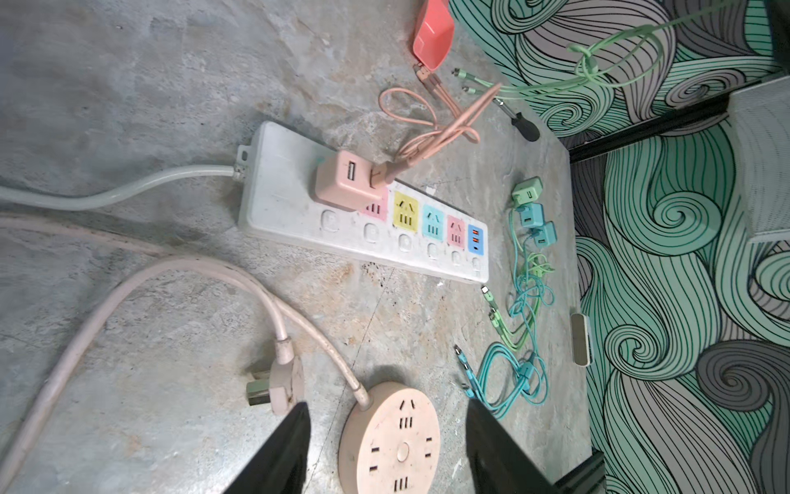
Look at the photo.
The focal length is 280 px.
To reach where the white power strip sits, must the plug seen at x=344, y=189 move closer to the camera or farther from the camera?
(a) closer
(b) farther
Answer:
(b) farther
If the goal is to move the gripper away from the plug, is the correct sideways direction left or right?
(a) right
(b) left
Answer:
(a) right
In the frame, is the white power strip left or right of the gripper jaws?
(a) right
(b) left
Answer:
(a) right
